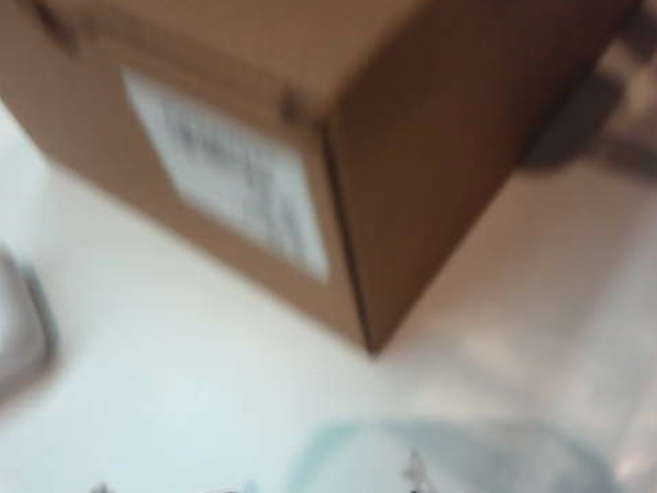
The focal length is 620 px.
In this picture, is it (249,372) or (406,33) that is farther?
(249,372)

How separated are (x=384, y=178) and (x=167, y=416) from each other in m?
0.101

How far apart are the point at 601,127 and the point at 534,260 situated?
6.3 centimetres

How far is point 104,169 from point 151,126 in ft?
0.210

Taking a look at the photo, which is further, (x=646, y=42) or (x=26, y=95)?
(x=646, y=42)

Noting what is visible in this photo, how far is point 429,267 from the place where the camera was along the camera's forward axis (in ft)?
0.642

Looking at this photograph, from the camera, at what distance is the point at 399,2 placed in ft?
0.427

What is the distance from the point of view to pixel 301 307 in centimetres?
19.6

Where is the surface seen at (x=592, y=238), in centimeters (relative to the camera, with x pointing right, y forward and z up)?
(8.4, 20.3, 0.3)

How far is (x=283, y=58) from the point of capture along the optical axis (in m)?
0.127

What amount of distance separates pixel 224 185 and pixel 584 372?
11.2 cm

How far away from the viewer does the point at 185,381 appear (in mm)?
196

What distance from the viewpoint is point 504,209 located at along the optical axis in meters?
0.215

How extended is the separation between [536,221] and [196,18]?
0.419 feet

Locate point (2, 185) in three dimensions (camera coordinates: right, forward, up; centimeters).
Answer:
(-13.7, 26.3, 2.5)

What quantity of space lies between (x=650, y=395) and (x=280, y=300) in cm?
11.1

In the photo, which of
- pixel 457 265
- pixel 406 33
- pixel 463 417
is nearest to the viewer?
pixel 406 33

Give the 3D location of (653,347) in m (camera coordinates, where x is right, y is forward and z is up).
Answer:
(0.092, 0.178, -0.028)

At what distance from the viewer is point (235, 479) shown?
17.5 centimetres

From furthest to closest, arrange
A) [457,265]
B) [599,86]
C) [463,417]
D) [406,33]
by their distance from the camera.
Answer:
1. [599,86]
2. [457,265]
3. [463,417]
4. [406,33]

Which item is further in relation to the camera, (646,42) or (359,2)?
(646,42)

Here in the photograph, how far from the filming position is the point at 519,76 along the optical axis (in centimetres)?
18.8

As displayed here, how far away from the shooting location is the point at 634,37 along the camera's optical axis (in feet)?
0.834
